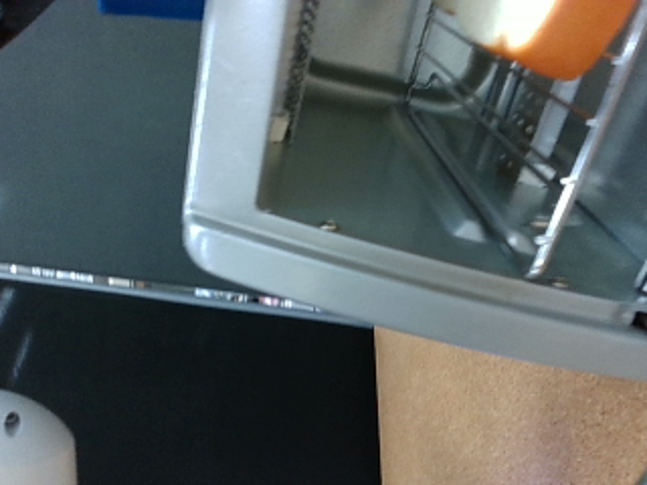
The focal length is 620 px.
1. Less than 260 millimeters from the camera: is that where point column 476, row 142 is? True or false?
False
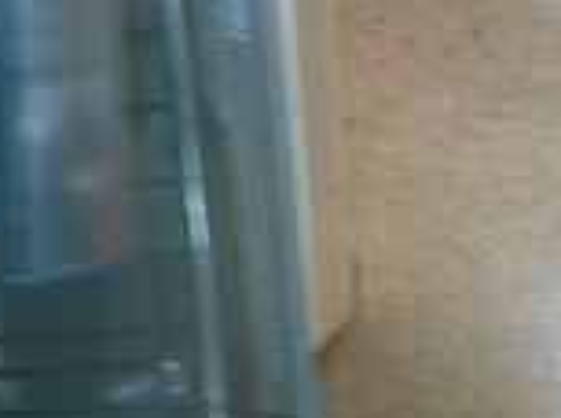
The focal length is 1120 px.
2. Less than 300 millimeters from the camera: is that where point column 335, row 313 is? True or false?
False
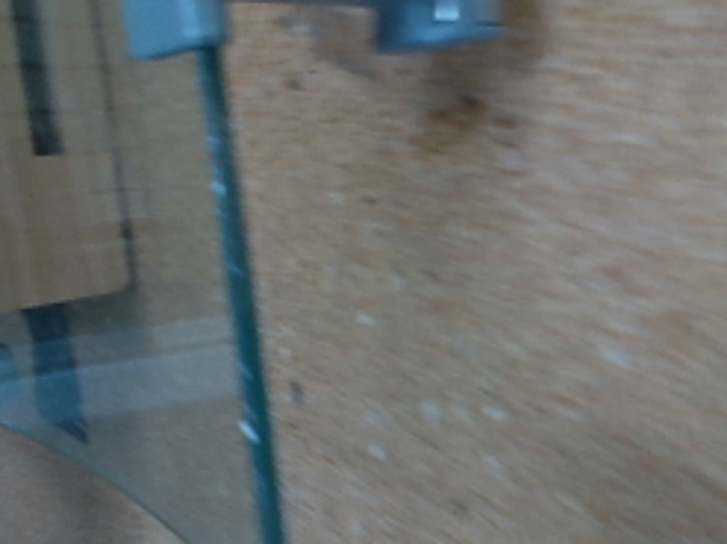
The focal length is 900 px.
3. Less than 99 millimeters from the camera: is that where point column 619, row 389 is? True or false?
False
